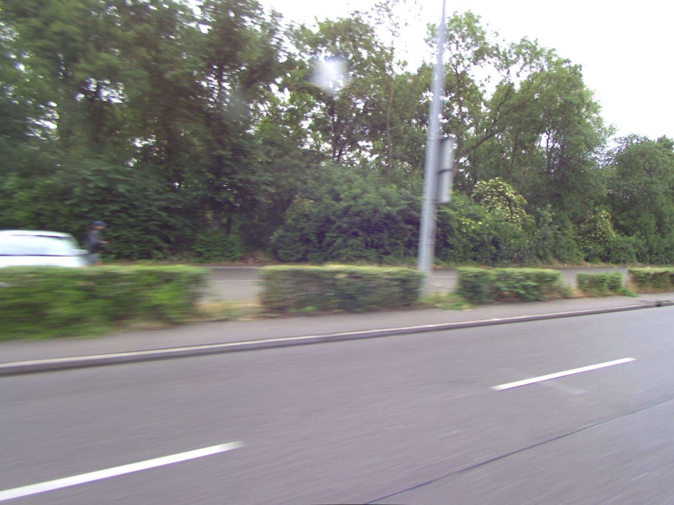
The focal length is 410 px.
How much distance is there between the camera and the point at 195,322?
7.47 meters

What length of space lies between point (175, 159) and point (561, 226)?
32033 millimetres

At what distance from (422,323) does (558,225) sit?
3408cm

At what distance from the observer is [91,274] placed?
688 cm

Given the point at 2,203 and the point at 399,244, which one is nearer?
the point at 2,203

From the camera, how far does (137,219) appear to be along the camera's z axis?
22.2 m

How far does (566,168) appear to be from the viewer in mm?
37466

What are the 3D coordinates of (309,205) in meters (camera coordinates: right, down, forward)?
(-1.60, -2.70, 25.24)

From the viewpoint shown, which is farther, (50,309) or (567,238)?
(567,238)

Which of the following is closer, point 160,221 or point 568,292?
point 568,292

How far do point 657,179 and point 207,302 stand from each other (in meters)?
55.1

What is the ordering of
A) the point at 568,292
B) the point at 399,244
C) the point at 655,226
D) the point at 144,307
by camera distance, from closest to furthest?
the point at 144,307 → the point at 568,292 → the point at 399,244 → the point at 655,226

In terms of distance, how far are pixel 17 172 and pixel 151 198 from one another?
5.91m

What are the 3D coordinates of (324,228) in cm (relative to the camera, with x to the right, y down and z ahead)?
(-70, -141, 2503)

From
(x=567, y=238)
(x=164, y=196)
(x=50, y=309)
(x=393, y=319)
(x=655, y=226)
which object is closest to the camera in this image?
(x=50, y=309)

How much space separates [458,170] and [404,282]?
42059 mm

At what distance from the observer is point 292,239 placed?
26566 millimetres

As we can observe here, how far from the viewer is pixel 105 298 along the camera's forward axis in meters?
6.89

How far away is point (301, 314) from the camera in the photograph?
8390 millimetres

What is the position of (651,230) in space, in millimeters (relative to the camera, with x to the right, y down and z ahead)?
(36873, -2445, 46455)

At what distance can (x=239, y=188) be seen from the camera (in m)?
25.8

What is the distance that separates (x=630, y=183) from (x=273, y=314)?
51.8 m

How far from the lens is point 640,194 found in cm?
4674
